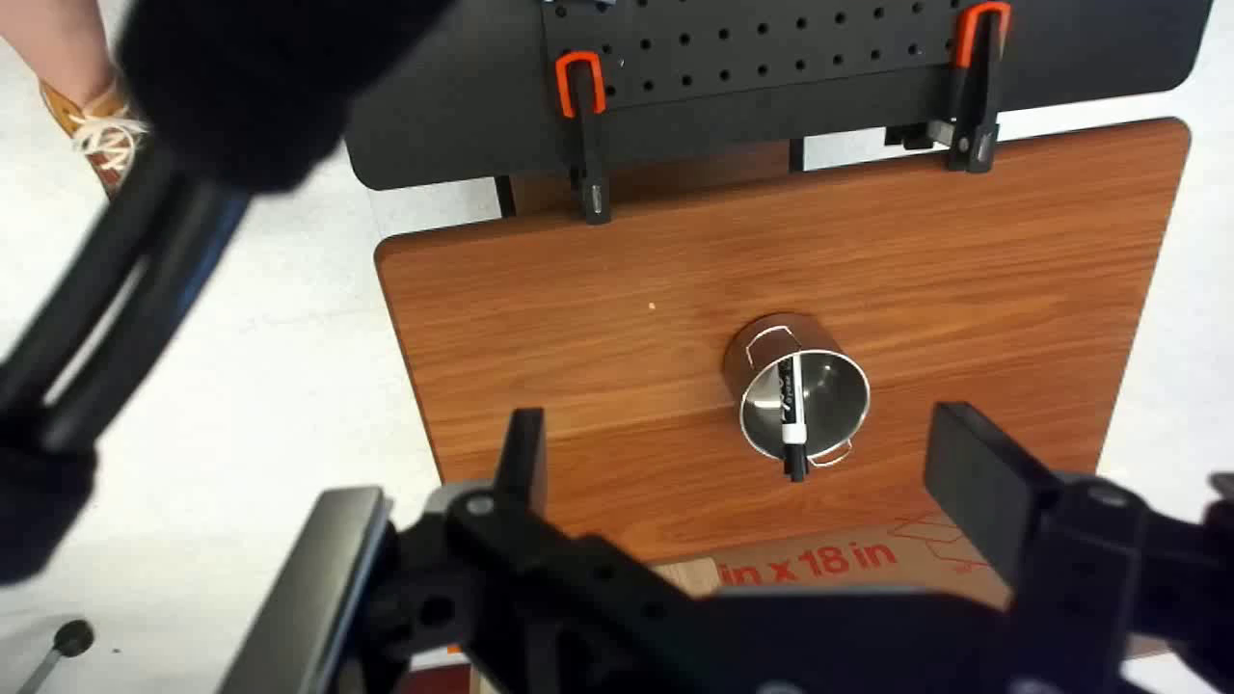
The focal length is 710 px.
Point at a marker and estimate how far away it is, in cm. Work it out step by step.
Position in the image: (791, 367)
Endpoints: (789, 358), (797, 481)
Apparent size = sqrt((797 - 789)^2 + (481 - 358)^2) = 123 px
Physical size ≈ 9.5 cm
Depth = focal length * physical size / apparent size = 710 * 9.5 / 123 = 54.8 cm
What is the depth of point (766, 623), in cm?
8.5
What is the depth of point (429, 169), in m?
0.497
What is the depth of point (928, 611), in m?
0.095
